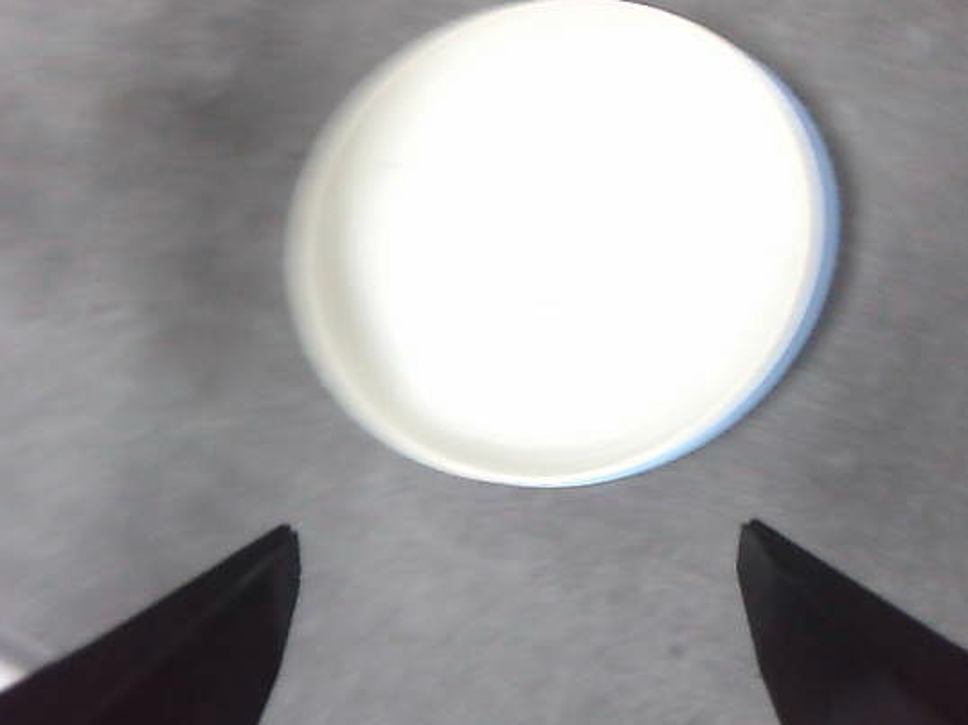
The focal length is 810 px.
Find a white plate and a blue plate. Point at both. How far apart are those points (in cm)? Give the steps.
White plate: pixel (558, 236), depth ~ 34.7 cm
Blue plate: pixel (814, 261), depth ~ 30.2 cm
Gap across the image ~ 9.4 cm
Depth gap = 34.7 - 30.2 = 4.5 cm
Total distance = sqrt(gap across the image**2 + depth gap**2) = sqrt(9.4**2 + 4.5**2) = 10.4 cm
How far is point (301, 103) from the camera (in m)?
0.402
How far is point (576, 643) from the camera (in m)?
0.302
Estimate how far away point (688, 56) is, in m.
0.338
